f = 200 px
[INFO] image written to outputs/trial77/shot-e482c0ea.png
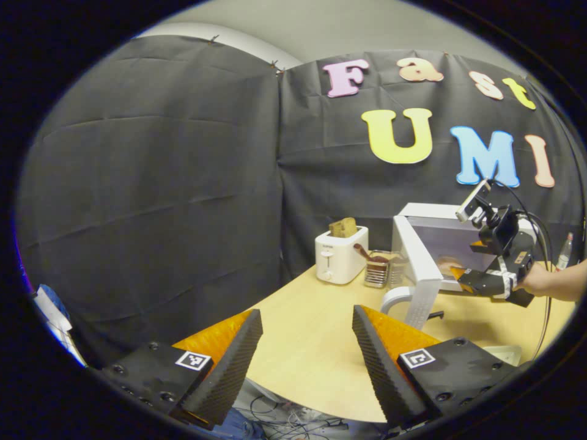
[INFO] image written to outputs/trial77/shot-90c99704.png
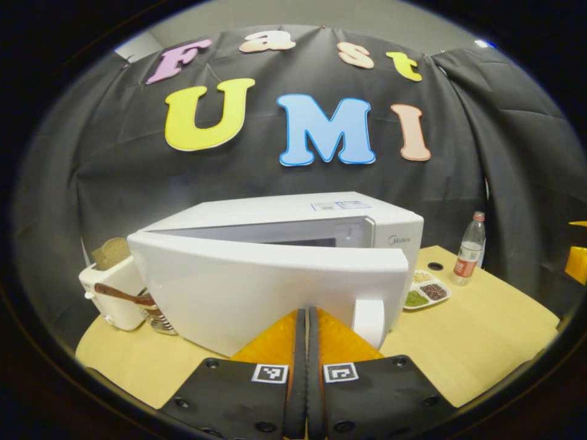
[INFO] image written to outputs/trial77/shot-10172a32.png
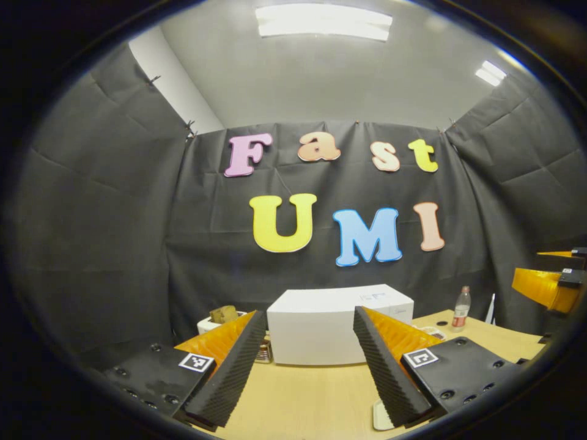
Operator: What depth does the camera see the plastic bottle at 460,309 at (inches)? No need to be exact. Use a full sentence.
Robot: Seen from the camera, the plastic bottle at 460,309 lies at a depth of 18 inches.
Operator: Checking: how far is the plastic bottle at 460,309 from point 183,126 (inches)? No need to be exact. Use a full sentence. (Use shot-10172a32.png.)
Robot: The estimated distance from point 183,126 to the plastic bottle at 460,309 is 76 inches.
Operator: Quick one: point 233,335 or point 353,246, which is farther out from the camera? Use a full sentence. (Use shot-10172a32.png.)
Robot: Comparing how far point 353,246 and point 233,335 are from the camera, the farther is point 353,246.
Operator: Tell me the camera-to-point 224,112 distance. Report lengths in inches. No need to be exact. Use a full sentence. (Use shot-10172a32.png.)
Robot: The distance between the lens and point 224,112 is 86 inches.
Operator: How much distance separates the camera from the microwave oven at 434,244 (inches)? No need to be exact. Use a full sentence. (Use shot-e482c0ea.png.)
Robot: Relative to the camera, the microwave oven at 434,244 sits at a depth of 17 inches.
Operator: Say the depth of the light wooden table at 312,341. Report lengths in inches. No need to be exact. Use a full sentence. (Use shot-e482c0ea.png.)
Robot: The estimated depth of the light wooden table at 312,341 from the camera is 14 inches.
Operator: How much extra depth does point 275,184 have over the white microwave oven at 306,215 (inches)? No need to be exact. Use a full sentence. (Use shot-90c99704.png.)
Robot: With the white microwave oven at 306,215 set to zero depth, point 275,184 sits at 16 inches.
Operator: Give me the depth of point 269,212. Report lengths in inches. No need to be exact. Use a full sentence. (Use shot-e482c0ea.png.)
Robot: The camera sees point 269,212 at a depth of 39 inches.
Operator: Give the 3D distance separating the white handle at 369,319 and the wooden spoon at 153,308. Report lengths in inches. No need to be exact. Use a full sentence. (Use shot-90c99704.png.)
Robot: The direct distance between the white handle at 369,319 and the wooden spoon at 153,308 works out to 16 inches.
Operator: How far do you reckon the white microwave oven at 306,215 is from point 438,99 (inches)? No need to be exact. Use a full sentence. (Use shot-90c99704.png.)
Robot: The vector from the white microwave oven at 306,215 to point 438,99 has a length of 44 inches.
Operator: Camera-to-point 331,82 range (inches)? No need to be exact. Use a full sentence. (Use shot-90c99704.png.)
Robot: Relative to the camera, point 331,82 sits at a depth of 23 inches.
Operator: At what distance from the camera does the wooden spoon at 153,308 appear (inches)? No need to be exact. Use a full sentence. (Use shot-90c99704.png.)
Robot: The wooden spoon at 153,308 has a depth from the camera of 11 inches.
